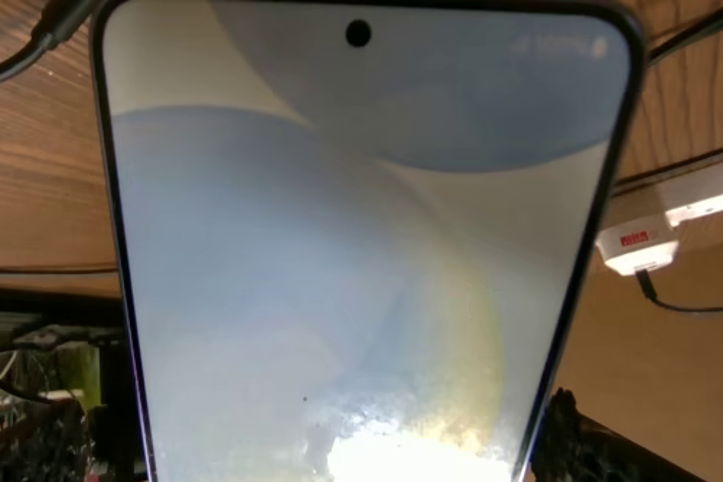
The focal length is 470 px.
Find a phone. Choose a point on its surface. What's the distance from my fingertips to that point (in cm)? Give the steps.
Where the fingertips would meet: at (315, 426), depth ≈ 9.5 cm
Phone: at (362, 146), depth ≈ 7.2 cm
Forward = object depth - fingertip depth = 7.2 - 9.5 = -2.3 cm
Right of the fingertips ≈ 0.7 cm
Down from the fingertips ≈ -5.1 cm
Total distance = √(forward² + right² + down²) = √((-2.3)² + 0.7² + (-5.1)²) = 5.6 cm
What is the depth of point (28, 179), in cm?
21.7
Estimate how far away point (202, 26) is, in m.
0.07
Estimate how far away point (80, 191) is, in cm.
23.5
